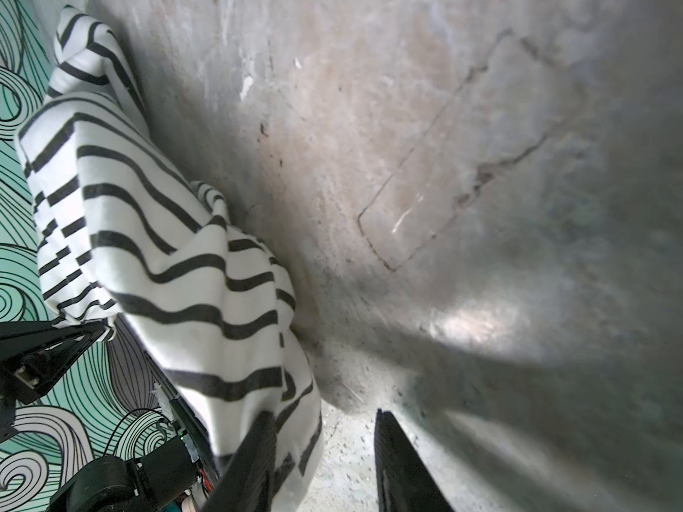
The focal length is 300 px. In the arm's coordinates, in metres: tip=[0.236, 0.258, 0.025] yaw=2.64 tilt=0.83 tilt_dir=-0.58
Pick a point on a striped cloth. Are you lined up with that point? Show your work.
Striped cloth: pixel (159, 272)
Spot straight below the gripper: (365, 388)
Offset right in the picture ≈ -0.061 m
Offset up in the picture ≈ 0.036 m
Picture right, in the arm's axes = (cos(yaw), sin(yaw)) = (cos(2.64), sin(2.64)) = (-0.877, 0.481)
Picture up, in the arm's axes = (-sin(yaw), cos(yaw)) = (-0.481, -0.877)
Move = offset right * picture right + offset up * picture up = -0.061 * (-0.877, 0.481) + 0.036 * (-0.481, -0.877) = (0.036, -0.061) m
Goal = tip + move = (0.236, 0.258) + (0.036, -0.061) = (0.272, 0.197) m
Distance to move = sqrt(0.036^2 + (-0.061)^2) = 0.071 m
Lined up (within 0.02 m)? 0.071 >= 0.02, so no
